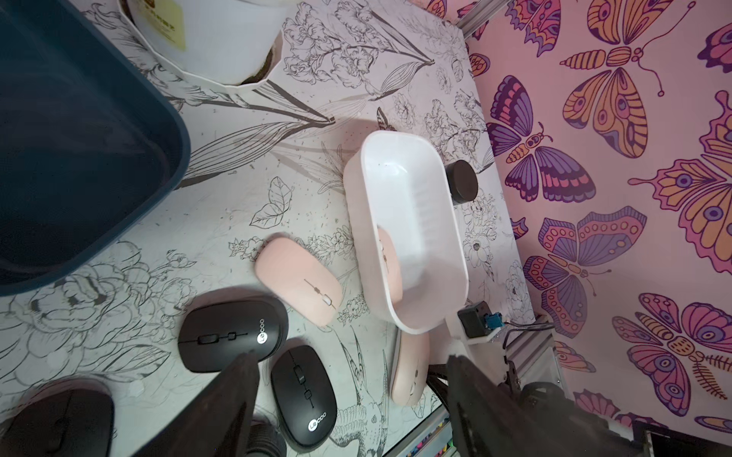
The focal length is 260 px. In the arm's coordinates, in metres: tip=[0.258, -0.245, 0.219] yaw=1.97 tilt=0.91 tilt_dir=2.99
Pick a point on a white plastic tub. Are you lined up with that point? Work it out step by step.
White plastic tub: at (395, 181)
Going straight down, the gripper lands at: (245, 328)
Error right in the image: about 0.216 m
Error up in the image: about 0.200 m
Image right, in the arm's axes = (cos(yaw), sin(yaw)) = (cos(1.97), sin(1.97)) = (-0.389, 0.921)
Image up, in the arm's axes = (-sin(yaw), cos(yaw)) = (-0.921, -0.389)
Move = error right * image right + error up * image up = 0.216 * (-0.389, 0.921) + 0.200 * (-0.921, -0.389) = (-0.268, 0.121) m
Target = tip + move = (0.258, -0.245) + (-0.268, 0.121) = (-0.010, -0.124) m
Distance to move = sqrt((-0.268)^2 + 0.121^2) = 0.294 m
Lined up (within 0.02 m)? 0.294 >= 0.02, so no
